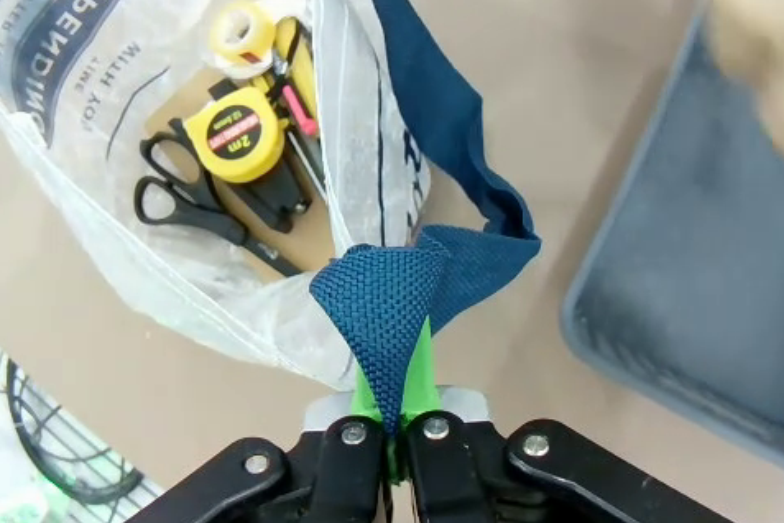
Query: Would the yellow tape measure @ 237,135 sit on the left once the photo is rotated through 180 degrees?
1: yes
2: no
Result: 2
Query: Hooking the basket @ 719,290 and towing it rightward across the picture would take it which way, toward the centre or away from the centre?
1: away from the centre
2: toward the centre
Result: 1
